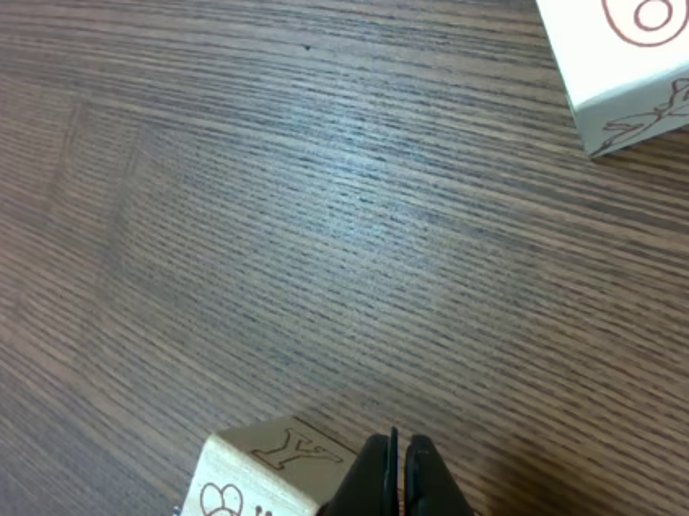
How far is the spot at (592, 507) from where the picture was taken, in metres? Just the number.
0.101
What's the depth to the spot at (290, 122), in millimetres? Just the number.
152
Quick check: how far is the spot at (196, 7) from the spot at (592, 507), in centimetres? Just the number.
18.1
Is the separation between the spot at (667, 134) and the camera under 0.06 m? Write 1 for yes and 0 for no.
0
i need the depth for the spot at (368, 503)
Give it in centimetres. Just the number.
6.7
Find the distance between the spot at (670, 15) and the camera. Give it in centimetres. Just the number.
7.7
